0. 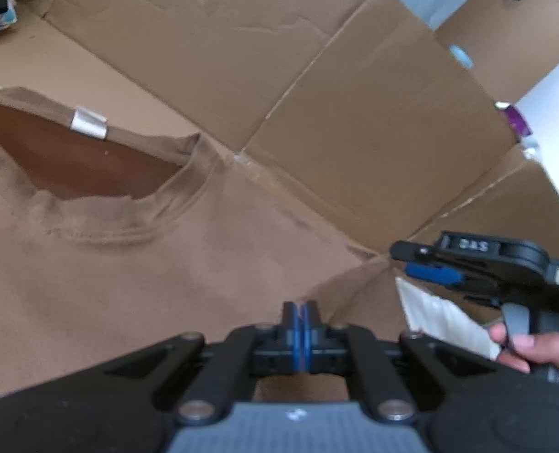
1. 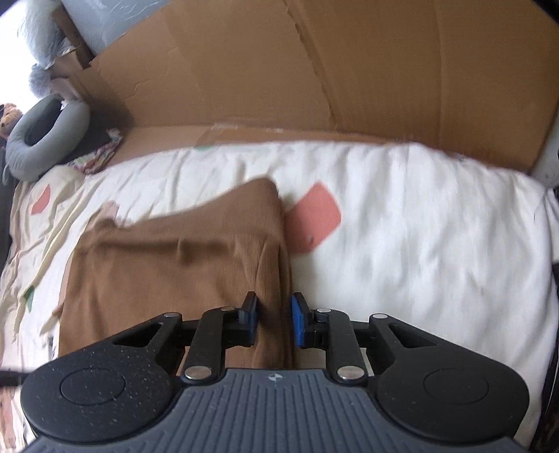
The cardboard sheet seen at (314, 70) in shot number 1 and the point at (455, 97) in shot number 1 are 141 mm apart.
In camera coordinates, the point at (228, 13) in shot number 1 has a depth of 206 mm.
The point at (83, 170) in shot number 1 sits 466 mm from the camera.
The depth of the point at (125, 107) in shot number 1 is 510 mm.
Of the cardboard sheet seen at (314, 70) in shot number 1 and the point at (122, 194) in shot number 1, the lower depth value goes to the cardboard sheet seen at (314, 70) in shot number 1.
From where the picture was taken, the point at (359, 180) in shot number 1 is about 217 mm away.
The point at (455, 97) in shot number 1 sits 162 mm from the camera.
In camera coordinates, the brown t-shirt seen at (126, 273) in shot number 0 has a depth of 154 mm.
